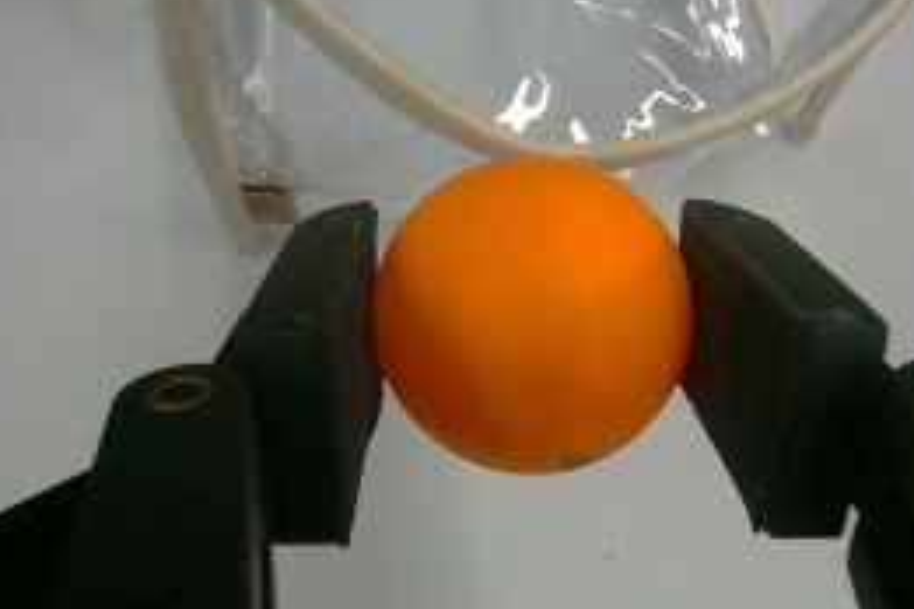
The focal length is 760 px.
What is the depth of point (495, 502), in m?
0.306
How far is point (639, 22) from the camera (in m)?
0.337
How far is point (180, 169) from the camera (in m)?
0.331
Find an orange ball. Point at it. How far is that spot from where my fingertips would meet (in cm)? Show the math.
Where the fingertips would meet: at (535, 323), depth ≈ 11.2 cm
Orange ball: at (530, 288), depth ≈ 8.9 cm
Forward = object depth - fingertip depth = 8.9 - 11.2 = -2.3 cm
Right of the fingertips ≈ -0.2 cm
Down from the fingertips ≈ -0.5 cm
Straight-line distance = √(forward² + right² + down²) = √((-2.3)² + (-0.2)² + (-0.5)²) = 2.4 cm
